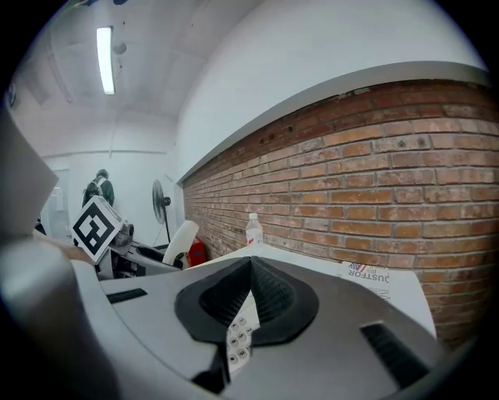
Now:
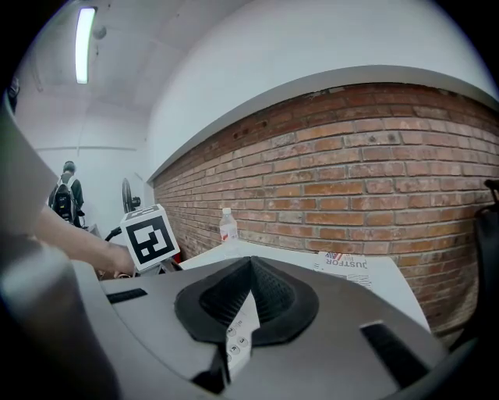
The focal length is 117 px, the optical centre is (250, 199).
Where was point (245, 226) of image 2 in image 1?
[271, 231]
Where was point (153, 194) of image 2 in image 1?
[183, 195]
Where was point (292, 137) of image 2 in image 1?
[319, 142]
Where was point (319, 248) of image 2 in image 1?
[343, 258]
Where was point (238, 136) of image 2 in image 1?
[264, 141]
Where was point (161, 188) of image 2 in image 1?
[190, 189]
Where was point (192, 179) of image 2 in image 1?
[219, 182]
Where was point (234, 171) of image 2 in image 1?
[260, 176]
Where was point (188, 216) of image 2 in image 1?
[215, 217]
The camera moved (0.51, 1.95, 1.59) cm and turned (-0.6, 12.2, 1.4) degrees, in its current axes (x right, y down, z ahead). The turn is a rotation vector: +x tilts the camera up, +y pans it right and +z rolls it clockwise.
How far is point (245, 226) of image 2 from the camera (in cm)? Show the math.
In image 1: (271, 231)
Lens distortion: small
With the camera's turn undone = (271, 231) rotated by (0.6, -12.2, -1.4) degrees = (247, 229)
Shift in y = 229 - 226 = 3 px, too small to triangulate
Estimated depth: about 66.5 cm
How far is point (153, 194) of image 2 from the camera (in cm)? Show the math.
In image 1: (183, 195)
Lens distortion: too large to triangulate
Estimated depth: about 198.6 cm
